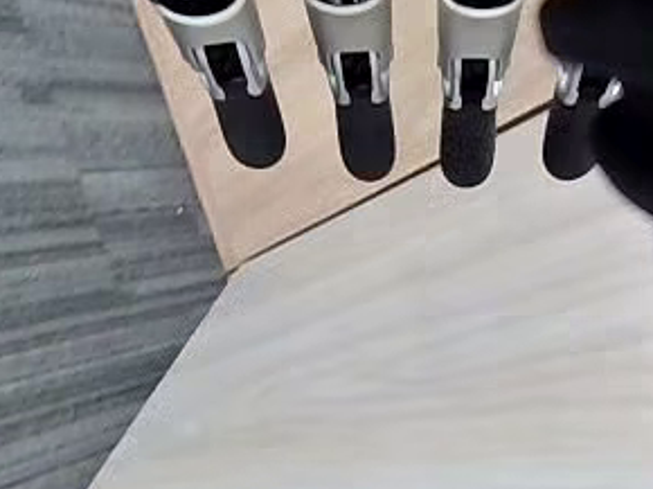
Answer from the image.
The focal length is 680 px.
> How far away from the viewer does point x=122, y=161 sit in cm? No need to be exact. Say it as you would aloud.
Seventy-five centimetres
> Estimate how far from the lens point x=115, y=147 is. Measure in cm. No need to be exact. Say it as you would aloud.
Seventy-five centimetres
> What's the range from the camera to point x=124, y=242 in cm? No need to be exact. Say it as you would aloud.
Seventy-two centimetres
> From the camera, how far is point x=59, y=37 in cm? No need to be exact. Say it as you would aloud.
Seventy-six centimetres
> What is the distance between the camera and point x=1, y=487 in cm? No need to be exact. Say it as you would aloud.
Fifty-nine centimetres
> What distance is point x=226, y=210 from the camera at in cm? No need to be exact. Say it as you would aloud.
Seventy-five centimetres
